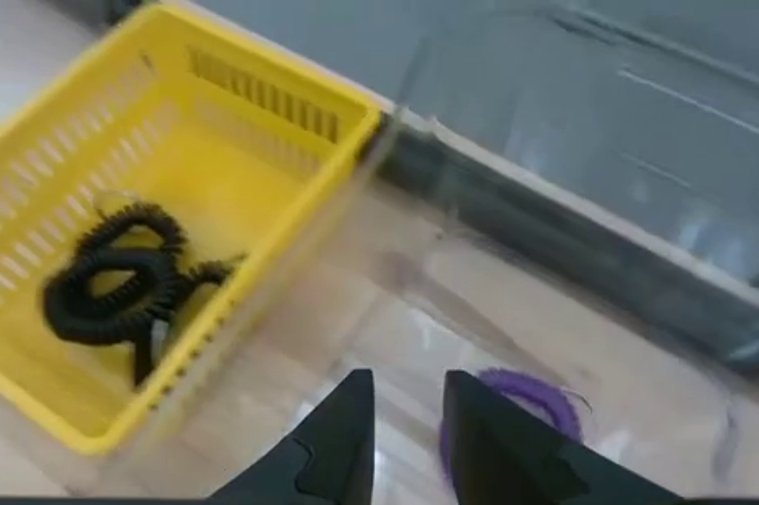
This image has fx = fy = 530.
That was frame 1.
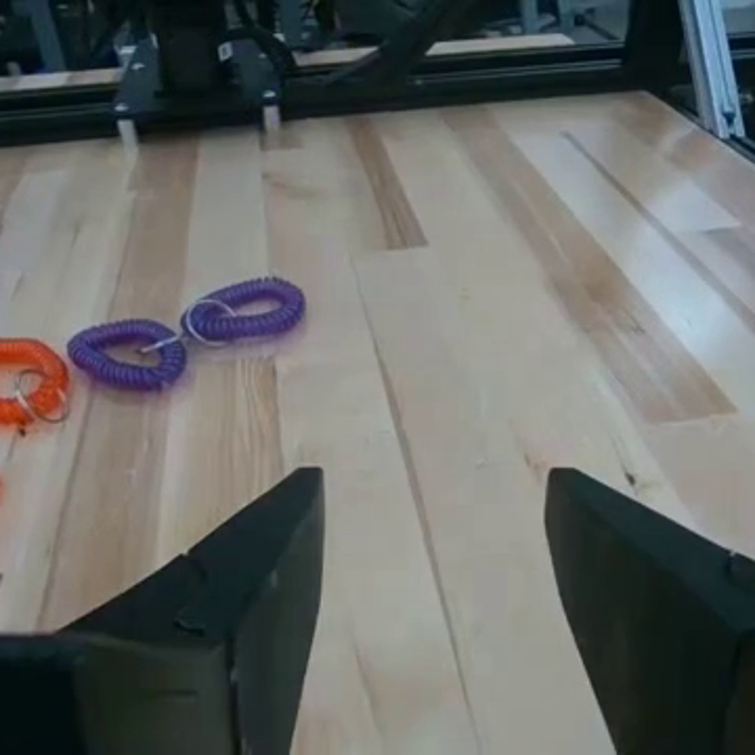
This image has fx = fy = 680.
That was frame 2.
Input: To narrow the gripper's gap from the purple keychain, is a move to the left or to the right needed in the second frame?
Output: left
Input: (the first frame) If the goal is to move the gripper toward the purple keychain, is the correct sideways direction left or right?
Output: right
